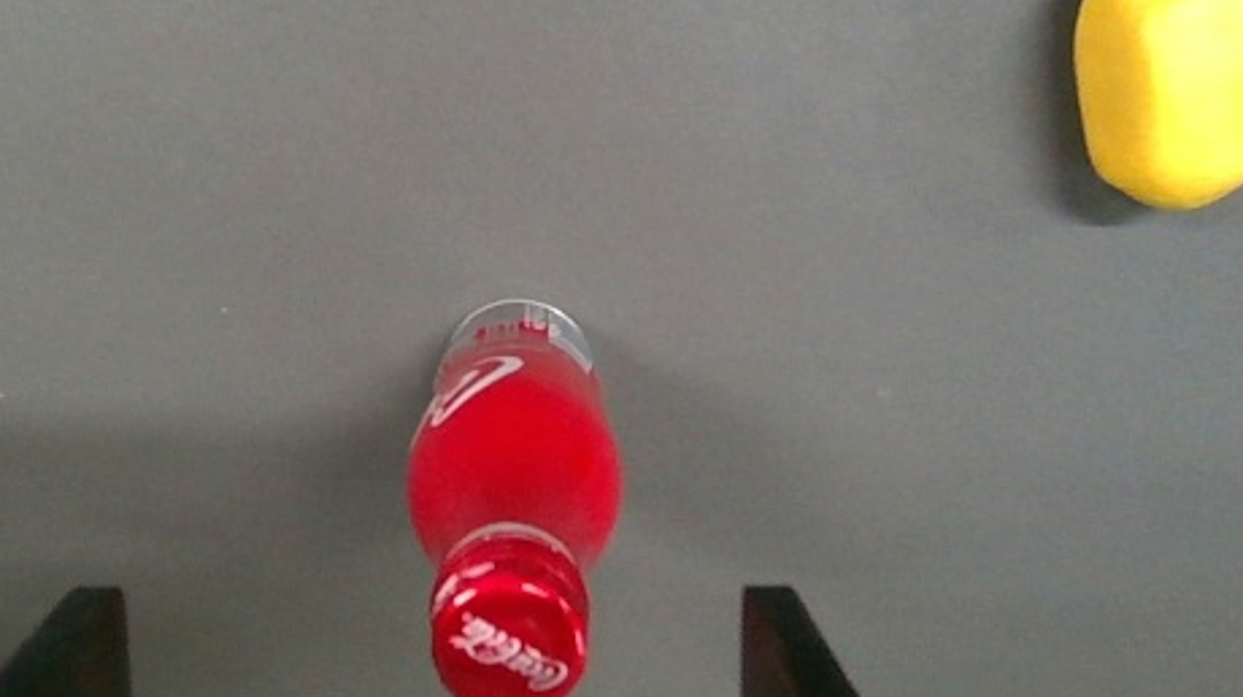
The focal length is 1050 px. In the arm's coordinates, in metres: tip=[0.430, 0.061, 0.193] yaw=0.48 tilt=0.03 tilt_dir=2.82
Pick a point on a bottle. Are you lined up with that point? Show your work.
Bottle: at (514, 457)
Spot straight below the gripper: (452, 467)
Error right in the image ≈ 0.014 m
Error up in the image ≈ 0.001 m
Image right, in the arm's axes = (cos(yaw), sin(yaw)) = (cos(0.48), sin(0.48)) = (0.887, 0.462)
Image up, in the arm's axes = (-sin(yaw), cos(yaw)) = (-0.462, 0.887)
Move = error right × image right + error up × image up = 0.014 × (0.887, 0.462) + 0.001 × (-0.462, 0.887) = (0.012, 0.007) m
Goal = tip + move = (0.430, 0.061) + (0.012, 0.007) = (0.442, 0.068) m
Distance to move = √(0.012² + 0.007²) = 0.014 m
Lined up (within 0.02 m)? 0.014 < 0.02, so yes
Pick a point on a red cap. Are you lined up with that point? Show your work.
Red cap: at (509, 611)
Spot straight below the gripper: (452, 467)
Error right in the image ≈ 0.013 m
Error up in the image ≈ -0.010 m
Image right, in the arm's axes = (cos(yaw), sin(yaw)) = (cos(0.48), sin(0.48)) = (0.887, 0.462)
Image up, in the arm's axes = (-sin(yaw), cos(yaw)) = (-0.462, 0.887)
Move = error right × image right + error up × image up = 0.013 × (0.887, 0.462) + (-0.010) × (-0.462, 0.887) = (0.016, -0.003) m
Goal = tip + move = (0.430, 0.061) + (0.016, -0.003) = (0.446, 0.058) m
Distance to move = √(0.016² + (-0.003)²) = 0.016 m
Lined up (within 0.02 m)? 0.016 < 0.02, so yes
